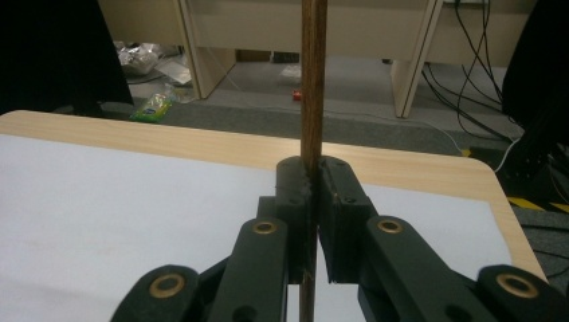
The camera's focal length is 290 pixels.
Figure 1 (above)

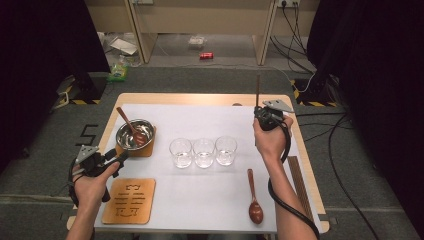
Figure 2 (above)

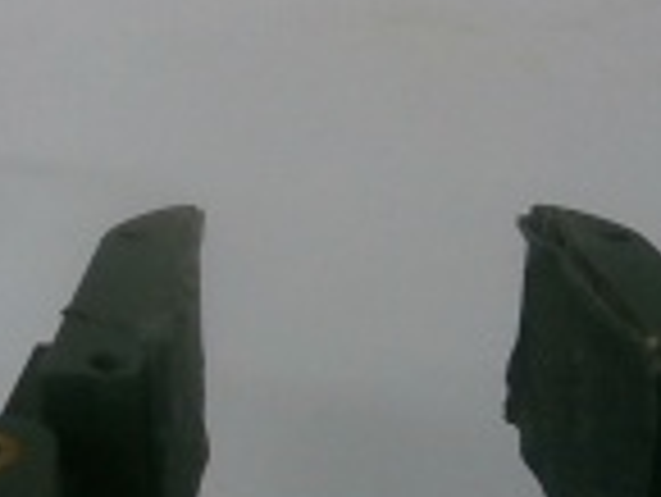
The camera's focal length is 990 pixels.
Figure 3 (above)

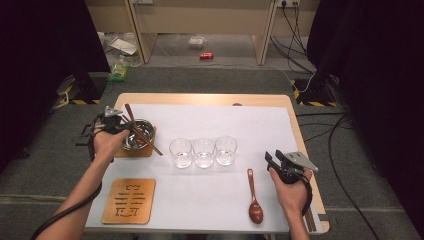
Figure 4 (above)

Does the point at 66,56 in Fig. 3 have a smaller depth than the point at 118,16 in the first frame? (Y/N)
Y
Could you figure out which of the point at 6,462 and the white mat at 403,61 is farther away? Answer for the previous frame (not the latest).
the white mat at 403,61
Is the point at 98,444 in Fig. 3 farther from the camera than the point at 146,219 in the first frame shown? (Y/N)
N
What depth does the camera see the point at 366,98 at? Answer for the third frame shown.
27.7 cm
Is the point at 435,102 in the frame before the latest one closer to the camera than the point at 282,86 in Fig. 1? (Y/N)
Y
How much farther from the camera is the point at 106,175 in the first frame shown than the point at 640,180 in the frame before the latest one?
11.7 cm
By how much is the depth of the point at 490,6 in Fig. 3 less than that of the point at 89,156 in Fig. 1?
8.4 cm
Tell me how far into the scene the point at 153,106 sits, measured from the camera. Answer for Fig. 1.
171.1 cm
